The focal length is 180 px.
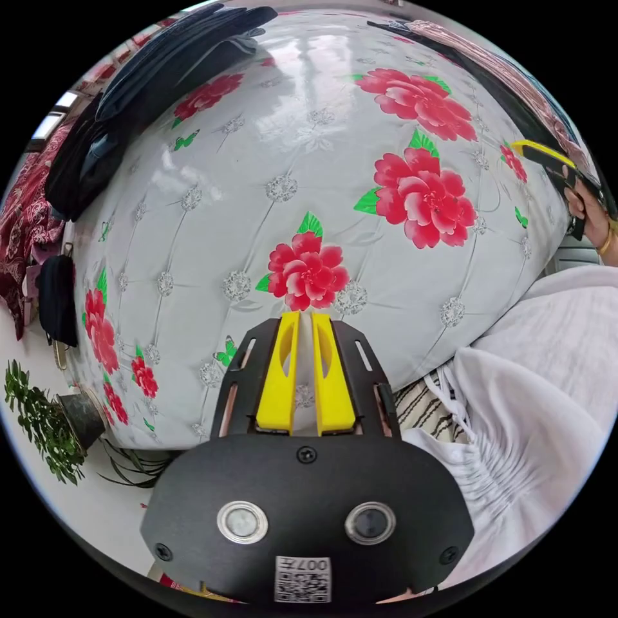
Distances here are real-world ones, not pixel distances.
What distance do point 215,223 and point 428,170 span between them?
9.55 inches

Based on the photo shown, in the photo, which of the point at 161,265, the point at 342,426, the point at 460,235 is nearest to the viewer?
the point at 342,426

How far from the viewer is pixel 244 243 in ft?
0.574

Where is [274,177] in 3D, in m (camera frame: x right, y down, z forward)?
(-0.039, -0.143, 0.157)

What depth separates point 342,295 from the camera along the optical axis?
0.559 feet

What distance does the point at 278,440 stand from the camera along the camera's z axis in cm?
4.9

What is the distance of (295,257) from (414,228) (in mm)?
120

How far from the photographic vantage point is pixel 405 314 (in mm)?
175

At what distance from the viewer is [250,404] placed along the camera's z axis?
0.065 meters

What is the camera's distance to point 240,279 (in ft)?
0.605

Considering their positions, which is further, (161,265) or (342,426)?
(161,265)

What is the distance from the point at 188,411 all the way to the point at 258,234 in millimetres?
307

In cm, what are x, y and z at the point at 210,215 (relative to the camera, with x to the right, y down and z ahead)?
(-11.9, -11.6, 17.5)

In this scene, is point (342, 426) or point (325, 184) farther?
point (325, 184)

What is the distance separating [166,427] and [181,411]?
0.094 meters

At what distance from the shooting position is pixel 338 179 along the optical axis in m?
0.149

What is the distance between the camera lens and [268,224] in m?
0.167

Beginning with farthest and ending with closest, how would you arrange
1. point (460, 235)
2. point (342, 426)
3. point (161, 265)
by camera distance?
1. point (161, 265)
2. point (460, 235)
3. point (342, 426)

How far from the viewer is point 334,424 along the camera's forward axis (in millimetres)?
61

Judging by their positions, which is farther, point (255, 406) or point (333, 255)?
point (333, 255)

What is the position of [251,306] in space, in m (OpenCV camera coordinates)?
(-0.065, -0.009, 0.188)

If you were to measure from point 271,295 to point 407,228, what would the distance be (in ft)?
0.496

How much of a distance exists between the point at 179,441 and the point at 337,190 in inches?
19.89
